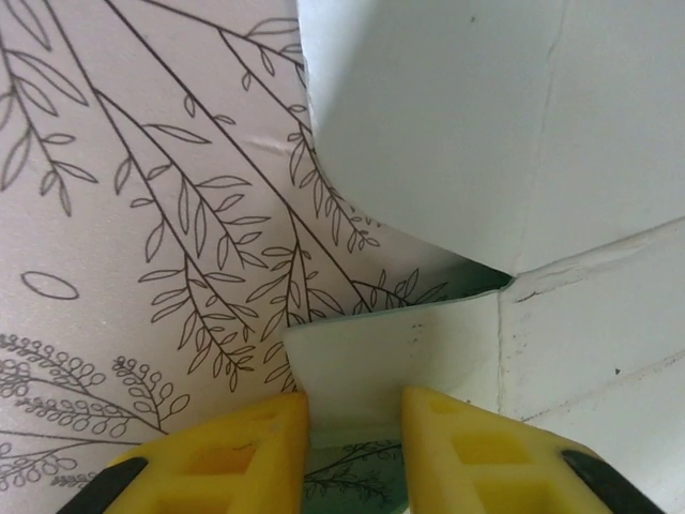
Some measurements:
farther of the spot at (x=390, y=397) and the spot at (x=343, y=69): spot at (x=390, y=397)
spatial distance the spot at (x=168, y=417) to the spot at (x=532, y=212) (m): 0.087
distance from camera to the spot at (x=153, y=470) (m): 0.061
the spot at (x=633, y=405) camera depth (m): 0.137
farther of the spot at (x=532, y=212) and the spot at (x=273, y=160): spot at (x=532, y=212)
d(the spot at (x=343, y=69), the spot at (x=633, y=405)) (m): 0.142
